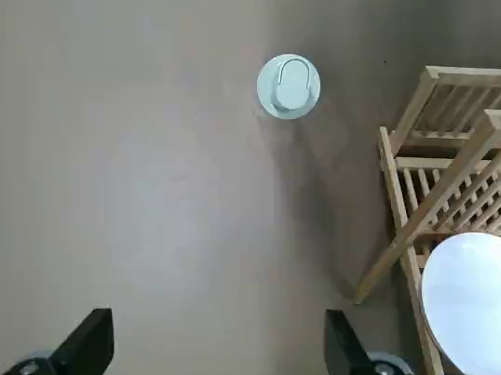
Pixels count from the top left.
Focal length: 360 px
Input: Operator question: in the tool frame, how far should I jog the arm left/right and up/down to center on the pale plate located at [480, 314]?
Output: It's 292 mm to the right and 121 mm down.
